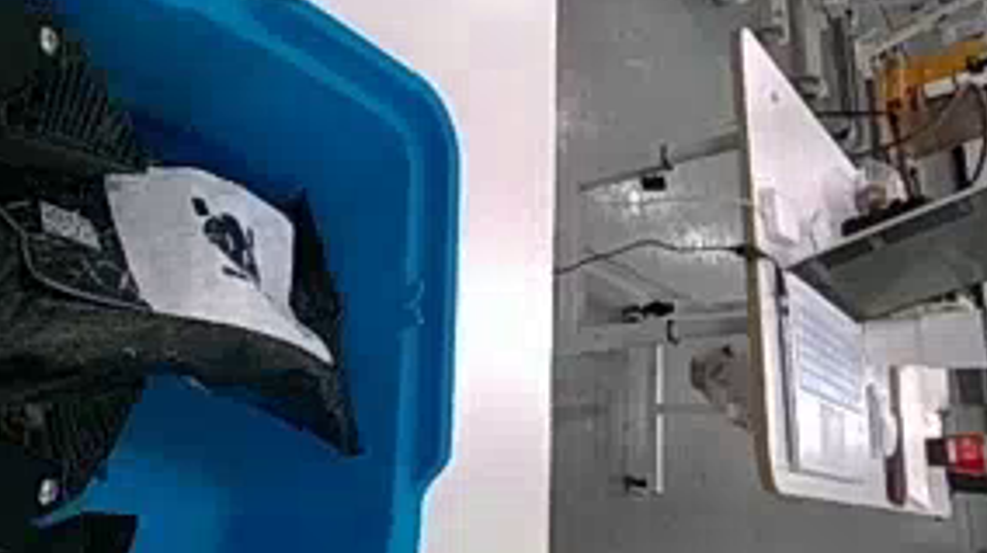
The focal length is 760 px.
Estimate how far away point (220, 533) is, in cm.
24.8
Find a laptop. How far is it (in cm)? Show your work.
Location: (936, 252)
Edge pixels: (790, 418), (966, 193)
Size in pixels = sqrt((966 - 790)^2 + (418 - 193)^2) = 286 px
True size: about 31.6 cm
Depth = focal length * true size / size in pixels = 760 * 31.6 / 286 = 84.0 cm
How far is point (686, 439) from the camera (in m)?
2.39
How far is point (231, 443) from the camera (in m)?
0.26
